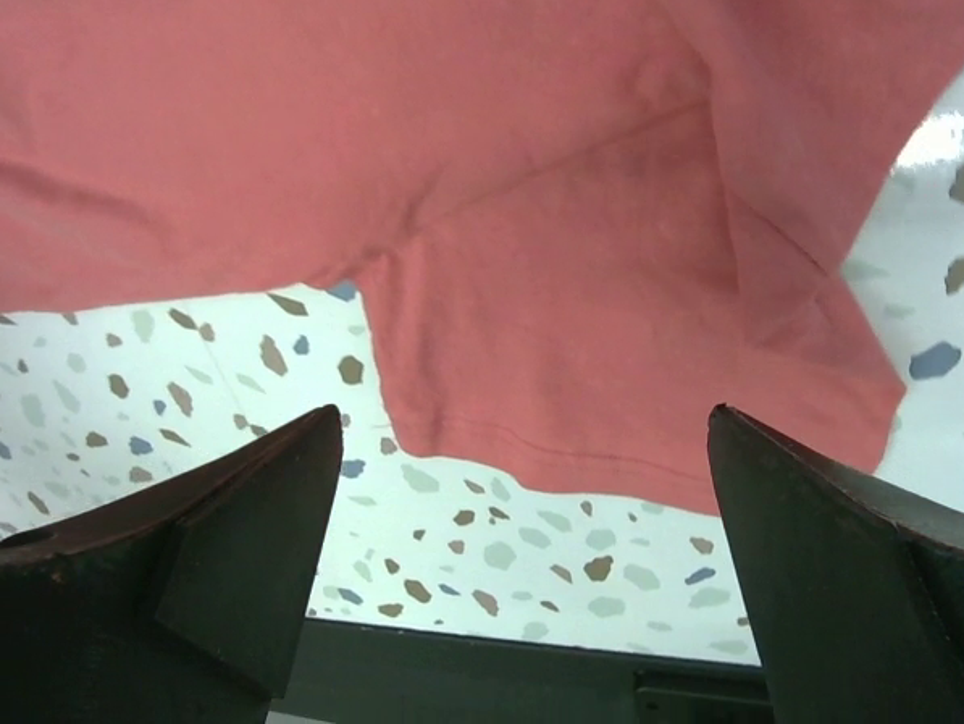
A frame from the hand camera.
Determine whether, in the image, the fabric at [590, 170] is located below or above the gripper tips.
above

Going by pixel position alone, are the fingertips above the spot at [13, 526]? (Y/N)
Y

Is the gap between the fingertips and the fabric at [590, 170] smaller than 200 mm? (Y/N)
Y

